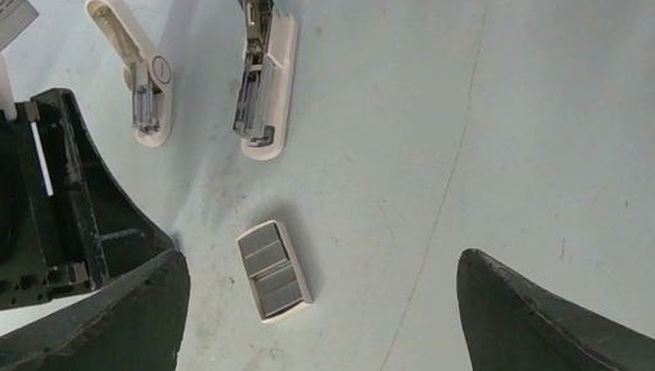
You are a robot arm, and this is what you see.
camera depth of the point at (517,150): 12.1 in.
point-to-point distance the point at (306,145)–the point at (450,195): 3.9 in.
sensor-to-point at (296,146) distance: 14.3 in.
